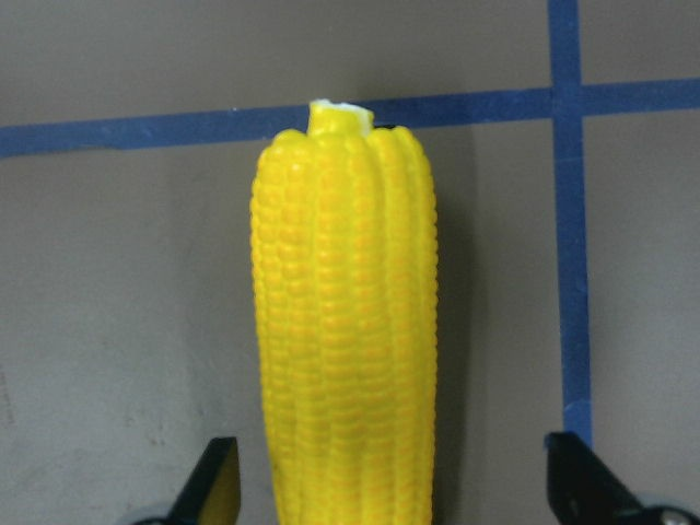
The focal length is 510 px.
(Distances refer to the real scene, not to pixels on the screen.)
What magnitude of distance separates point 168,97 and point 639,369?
0.180 m

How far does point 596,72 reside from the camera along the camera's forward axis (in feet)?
0.527

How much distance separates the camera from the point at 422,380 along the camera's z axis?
135 mm

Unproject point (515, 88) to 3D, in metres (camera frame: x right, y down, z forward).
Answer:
(0.052, -0.056, 0.160)

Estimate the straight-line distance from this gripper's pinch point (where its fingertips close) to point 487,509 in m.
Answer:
0.050

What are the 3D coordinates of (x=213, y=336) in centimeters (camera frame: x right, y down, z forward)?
(-4.5, 2.4, 16.7)

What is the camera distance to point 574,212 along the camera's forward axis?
0.166 m

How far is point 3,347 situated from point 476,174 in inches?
6.45

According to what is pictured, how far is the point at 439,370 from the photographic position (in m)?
0.172

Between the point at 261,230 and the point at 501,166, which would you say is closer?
the point at 261,230

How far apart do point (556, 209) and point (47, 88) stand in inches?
6.49

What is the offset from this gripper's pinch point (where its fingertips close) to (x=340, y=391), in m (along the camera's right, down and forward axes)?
(-0.015, -0.026, -0.034)

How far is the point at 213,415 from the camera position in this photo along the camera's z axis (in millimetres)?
171

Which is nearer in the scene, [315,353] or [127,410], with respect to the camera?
[315,353]

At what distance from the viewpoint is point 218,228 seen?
163mm

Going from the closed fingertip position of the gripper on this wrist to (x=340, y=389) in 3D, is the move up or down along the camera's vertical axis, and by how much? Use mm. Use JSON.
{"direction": "up", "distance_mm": 27}

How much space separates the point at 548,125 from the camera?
162 mm

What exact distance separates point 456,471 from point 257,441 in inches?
2.75

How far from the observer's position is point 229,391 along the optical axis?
0.558ft

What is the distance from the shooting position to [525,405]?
0.574ft

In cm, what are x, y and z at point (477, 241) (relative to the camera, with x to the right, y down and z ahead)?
(4.1, -0.8, 16.6)

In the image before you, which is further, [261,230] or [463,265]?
[463,265]

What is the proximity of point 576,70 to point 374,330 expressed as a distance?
10.8cm

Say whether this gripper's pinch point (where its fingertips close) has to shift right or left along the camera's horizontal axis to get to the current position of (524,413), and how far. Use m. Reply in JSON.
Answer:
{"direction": "right", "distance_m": 0.048}
